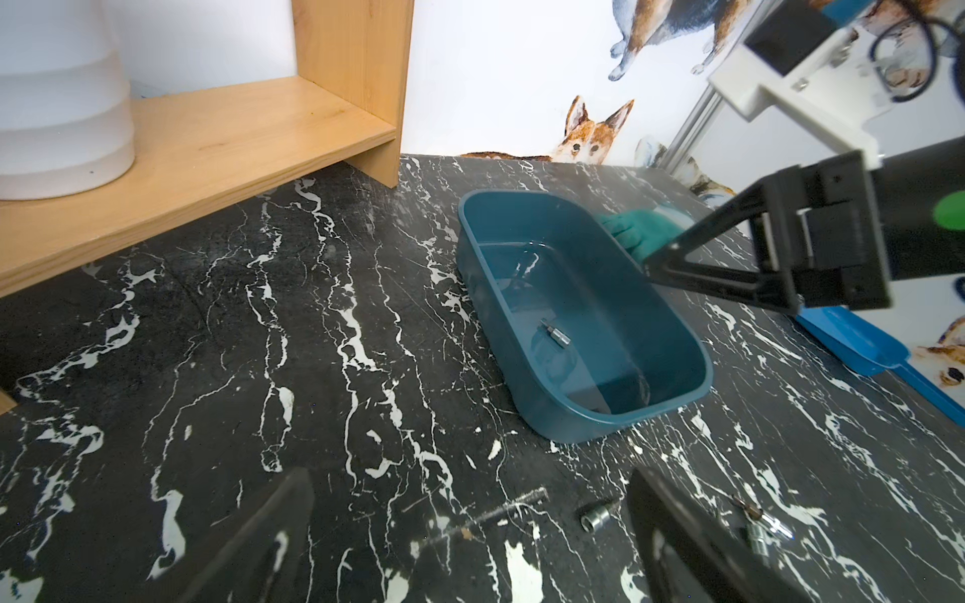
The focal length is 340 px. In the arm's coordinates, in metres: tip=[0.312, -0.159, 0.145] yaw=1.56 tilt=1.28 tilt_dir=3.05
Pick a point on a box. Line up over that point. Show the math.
Box: pixel (521, 398)
Where the gripper would land: (409, 571)
Offset right in the image ~ 0.067 m
Offset up in the image ~ 0.097 m
Image right, in the arm's axes = (cos(yaw), sin(yaw)) = (cos(1.56), sin(1.56)) = (0.011, 1.000)
Image up, in the arm's axes = (-sin(yaw), cos(yaw)) = (-1.000, 0.011)
Move = offset right * image right + offset up * image up = 0.067 * (0.011, 1.000) + 0.097 * (-1.000, 0.011) = (-0.096, 0.068) m
New position = tip + move = (0.312, -0.159) + (-0.096, 0.068) = (0.216, -0.091) m
Distance to move = sqrt((-0.096)**2 + 0.068**2) = 0.118 m
Lined up before moving (within 0.02 m)? 0.118 >= 0.02, so no
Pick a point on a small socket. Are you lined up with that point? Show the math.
Small socket: pixel (595, 516)
Where the gripper would land: (409, 571)
Offset right in the image ~ 0.121 m
Offset up in the image ~ 0.031 m
Image right, in the arm's axes = (cos(yaw), sin(yaw)) = (cos(1.56), sin(1.56)) = (0.011, 1.000)
Image up, in the arm's axes = (-sin(yaw), cos(yaw)) = (-1.000, 0.011)
Move = offset right * image right + offset up * image up = 0.121 * (0.011, 1.000) + 0.031 * (-1.000, 0.011) = (-0.030, 0.121) m
New position = tip + move = (0.312, -0.159) + (-0.030, 0.121) = (0.282, -0.038) m
Distance to move = sqrt((-0.030)**2 + 0.121**2) = 0.125 m
Lined up (within 0.02 m)? 0.125 >= 0.02, so no
